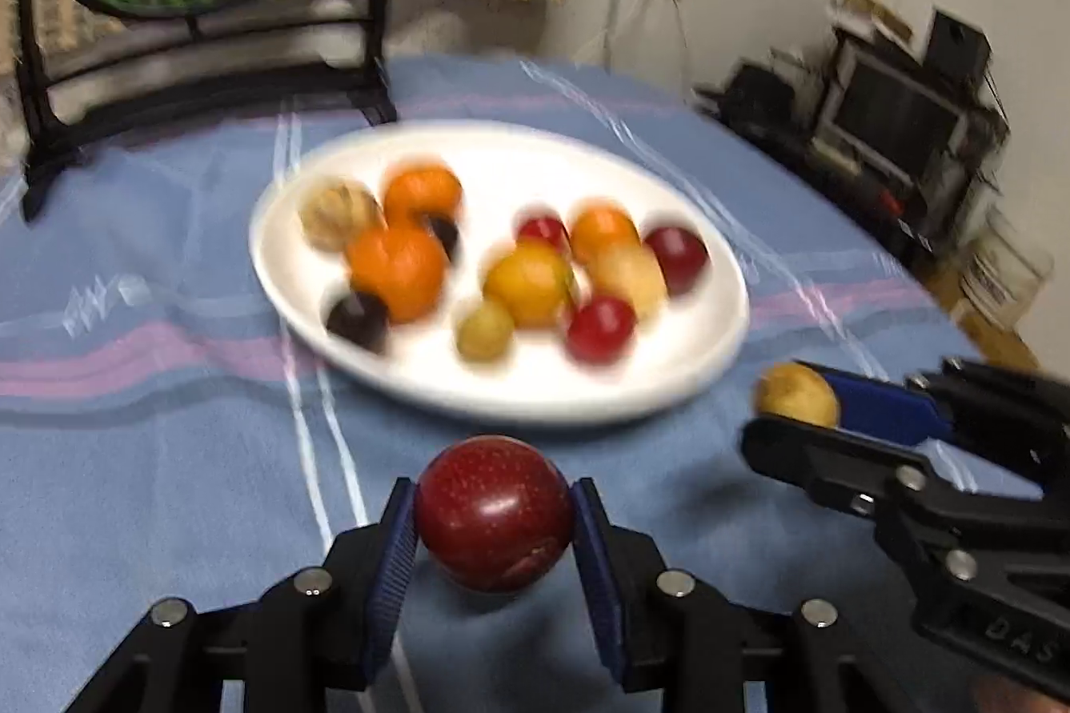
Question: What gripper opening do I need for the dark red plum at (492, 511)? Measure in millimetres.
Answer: Around 34mm, I'd say.

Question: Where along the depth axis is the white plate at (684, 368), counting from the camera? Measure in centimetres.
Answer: 18.0cm or so.

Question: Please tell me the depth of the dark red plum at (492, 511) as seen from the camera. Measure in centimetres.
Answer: 10.0cm or so.

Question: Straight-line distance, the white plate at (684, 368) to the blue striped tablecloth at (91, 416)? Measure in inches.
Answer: Somewhere around 9.8in.

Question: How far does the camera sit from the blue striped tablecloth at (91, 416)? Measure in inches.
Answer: It's roughly 6.2in from the lens.

